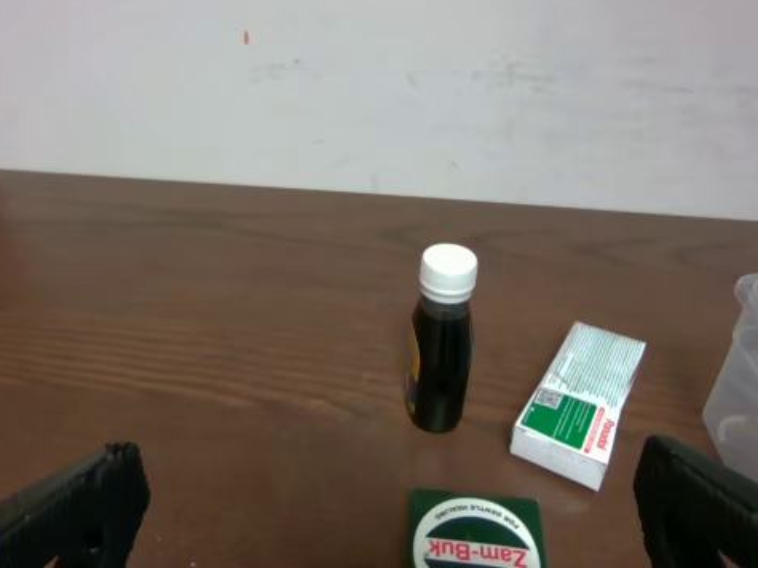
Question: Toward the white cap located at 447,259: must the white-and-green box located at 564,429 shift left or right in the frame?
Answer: left

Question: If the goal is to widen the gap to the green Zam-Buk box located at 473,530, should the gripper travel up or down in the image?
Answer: up

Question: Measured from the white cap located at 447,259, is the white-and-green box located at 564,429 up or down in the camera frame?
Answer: down

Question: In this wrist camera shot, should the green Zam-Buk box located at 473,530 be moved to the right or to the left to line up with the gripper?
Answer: left

